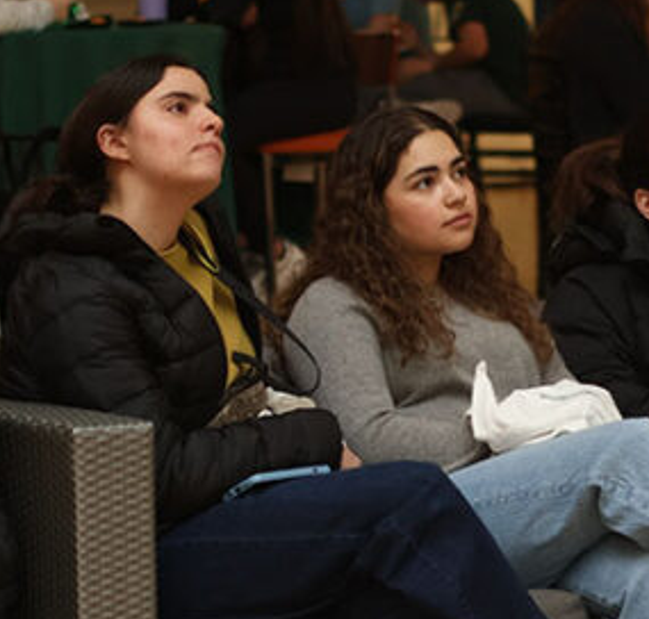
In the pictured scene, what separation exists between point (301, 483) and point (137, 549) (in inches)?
12.2

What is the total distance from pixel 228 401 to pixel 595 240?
862 mm

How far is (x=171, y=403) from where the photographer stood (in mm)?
4896

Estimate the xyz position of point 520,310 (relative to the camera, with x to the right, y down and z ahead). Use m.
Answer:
(0.28, 0.00, 5.59)

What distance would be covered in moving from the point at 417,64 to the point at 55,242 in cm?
949

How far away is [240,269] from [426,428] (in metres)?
0.33

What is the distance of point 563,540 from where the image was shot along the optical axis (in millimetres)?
4967

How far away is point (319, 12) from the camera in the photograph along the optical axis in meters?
11.1

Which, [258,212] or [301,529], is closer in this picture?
[301,529]

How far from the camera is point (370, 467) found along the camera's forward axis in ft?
15.6

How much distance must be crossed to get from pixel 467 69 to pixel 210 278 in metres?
9.28

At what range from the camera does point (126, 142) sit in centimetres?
507

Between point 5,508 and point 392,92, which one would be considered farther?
point 392,92

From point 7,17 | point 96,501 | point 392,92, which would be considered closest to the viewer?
point 96,501

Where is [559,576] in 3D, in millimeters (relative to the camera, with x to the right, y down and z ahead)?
(306, 349, 5069)

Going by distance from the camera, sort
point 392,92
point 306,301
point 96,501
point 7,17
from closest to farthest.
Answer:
point 96,501, point 306,301, point 7,17, point 392,92

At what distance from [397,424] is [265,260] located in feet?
20.8

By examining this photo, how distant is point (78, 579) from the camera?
4497 millimetres

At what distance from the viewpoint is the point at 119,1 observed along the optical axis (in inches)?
617

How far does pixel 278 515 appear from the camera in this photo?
15.5 feet

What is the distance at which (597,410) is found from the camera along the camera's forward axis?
5.25 metres

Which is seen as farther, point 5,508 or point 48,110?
point 48,110

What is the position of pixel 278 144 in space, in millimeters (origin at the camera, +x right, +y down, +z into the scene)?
(-129, -468, 11071)
